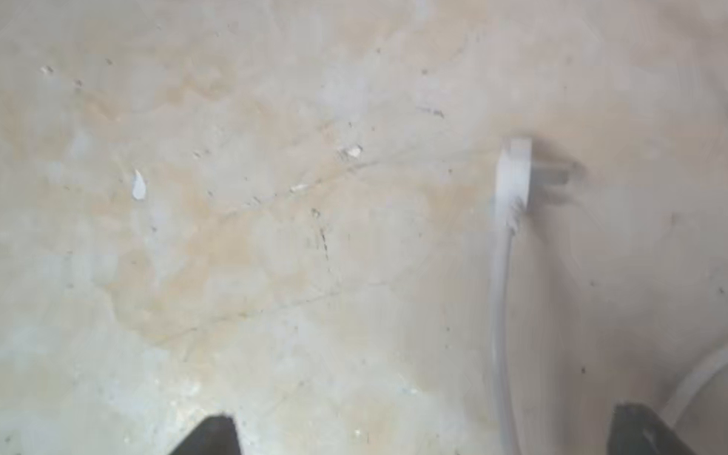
Along the camera's viewing axis, the point at [4, 160] is 31.0 centimeters out.
The depth of the point at [416, 377] is 22.7 centimeters.
The range from the camera to the point at [266, 422] is 23.8 centimeters.
From the viewpoint of this photo, the point at [297, 341] is 24.3 centimeters away.
From the lens, the point at [601, 11] is about 25.0 centimeters away.
The point at [168, 201] is at a depth of 27.9 centimeters.
